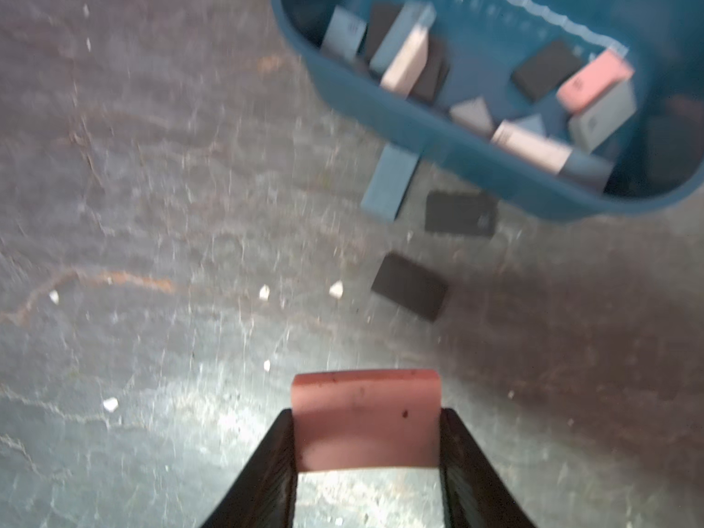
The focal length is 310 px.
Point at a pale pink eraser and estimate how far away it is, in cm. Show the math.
Location: (363, 415)
Opposite edges: (293, 422), (439, 417)
Size in the image = sqrt((439 - 293)**2 + (422 - 417)**2) = 146 px
Real size ~ 4.2 cm
Depth = focal length * real size / size in the image = 310 * 4.2 / 146 = 8.9 cm
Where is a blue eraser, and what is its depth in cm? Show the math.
Location: (382, 200)
Opposite edges: (372, 176), (406, 189)
Size in the image = sqrt((406 - 372)**2 + (189 - 176)**2) = 36 px
Real size ~ 2.4 cm
Depth = focal length * real size / size in the image = 310 * 2.4 / 36 = 20.7 cm
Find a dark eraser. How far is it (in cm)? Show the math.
Location: (416, 288)
Opposite edges: (379, 269), (442, 303)
Size in the image = sqrt((442 - 379)**2 + (303 - 269)**2) = 72 px
Real size ~ 4.4 cm
Depth = focal length * real size / size in the image = 310 * 4.4 / 72 = 18.9 cm
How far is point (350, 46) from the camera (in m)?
0.22
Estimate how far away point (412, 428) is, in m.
0.09
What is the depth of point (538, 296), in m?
0.20
